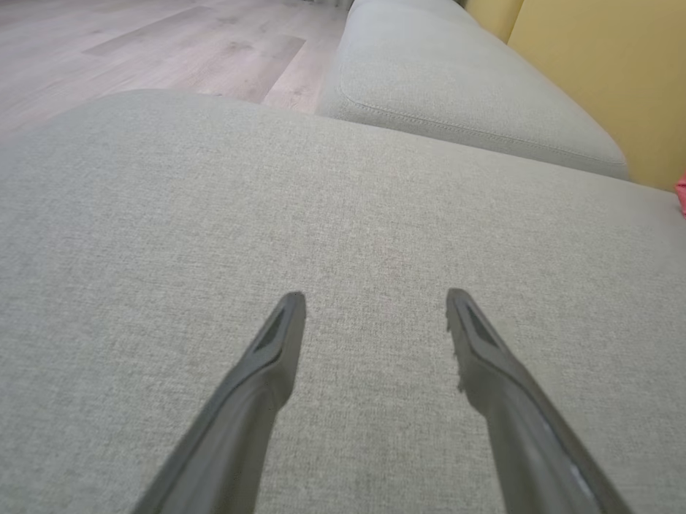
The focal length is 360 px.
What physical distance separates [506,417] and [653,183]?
0.748 m

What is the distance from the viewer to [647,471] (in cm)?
14.3

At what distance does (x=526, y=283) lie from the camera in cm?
21.5

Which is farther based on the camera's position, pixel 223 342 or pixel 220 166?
pixel 220 166

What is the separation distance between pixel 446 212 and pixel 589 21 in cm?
97.7

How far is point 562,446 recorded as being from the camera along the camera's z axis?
0.056 meters

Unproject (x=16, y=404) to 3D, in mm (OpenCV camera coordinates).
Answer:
(-126, 57, 140)

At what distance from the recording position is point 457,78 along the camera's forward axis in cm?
62.4

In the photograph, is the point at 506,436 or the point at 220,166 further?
the point at 220,166

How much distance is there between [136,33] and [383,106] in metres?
1.691

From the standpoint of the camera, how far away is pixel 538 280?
0.717ft

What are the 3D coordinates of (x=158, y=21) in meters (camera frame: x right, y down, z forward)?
(-0.932, -1.197, 1.892)

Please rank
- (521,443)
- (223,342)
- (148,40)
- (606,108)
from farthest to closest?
1. (148,40)
2. (606,108)
3. (223,342)
4. (521,443)

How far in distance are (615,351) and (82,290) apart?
28.3 cm

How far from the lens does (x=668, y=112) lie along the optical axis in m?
0.574

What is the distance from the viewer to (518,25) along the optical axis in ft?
4.138

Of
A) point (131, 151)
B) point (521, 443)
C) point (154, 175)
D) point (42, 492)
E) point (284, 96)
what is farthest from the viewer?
point (284, 96)

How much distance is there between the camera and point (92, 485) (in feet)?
0.411

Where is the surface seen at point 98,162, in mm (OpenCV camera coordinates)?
(-172, -67, 265)

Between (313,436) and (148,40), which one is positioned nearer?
(313,436)

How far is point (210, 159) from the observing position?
0.916ft

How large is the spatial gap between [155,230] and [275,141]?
0.144 m

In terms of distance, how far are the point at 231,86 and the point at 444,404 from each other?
1.500 m
